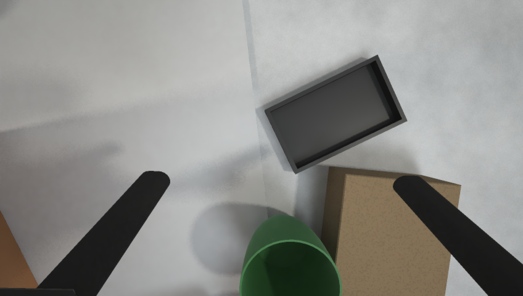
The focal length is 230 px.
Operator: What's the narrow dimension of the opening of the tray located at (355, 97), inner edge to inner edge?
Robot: 5.5 cm
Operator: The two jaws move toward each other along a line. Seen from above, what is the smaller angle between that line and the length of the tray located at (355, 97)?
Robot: 27 deg
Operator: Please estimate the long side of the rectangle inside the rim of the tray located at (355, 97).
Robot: 9.9 cm
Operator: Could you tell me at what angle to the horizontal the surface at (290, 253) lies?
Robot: 0 deg
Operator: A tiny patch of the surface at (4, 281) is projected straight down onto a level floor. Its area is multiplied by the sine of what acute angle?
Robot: 0 deg
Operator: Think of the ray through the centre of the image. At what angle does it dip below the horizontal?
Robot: 87 deg
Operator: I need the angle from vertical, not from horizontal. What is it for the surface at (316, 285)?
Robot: 4 deg
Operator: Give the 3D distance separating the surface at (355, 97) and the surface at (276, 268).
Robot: 16.9 cm
